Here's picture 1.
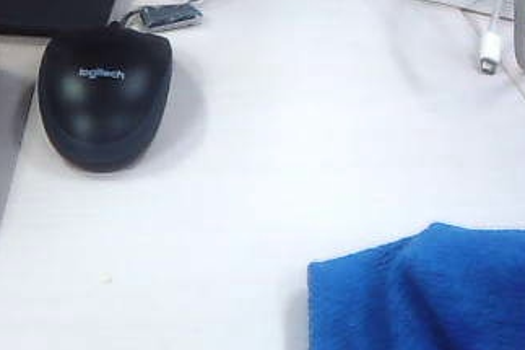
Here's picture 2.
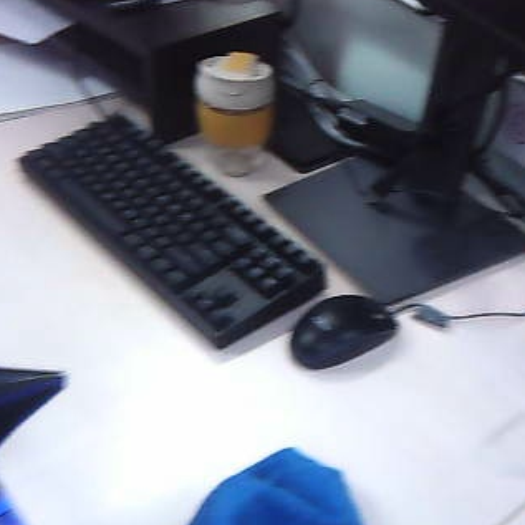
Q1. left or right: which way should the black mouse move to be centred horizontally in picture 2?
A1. Left

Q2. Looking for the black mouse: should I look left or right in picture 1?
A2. Left

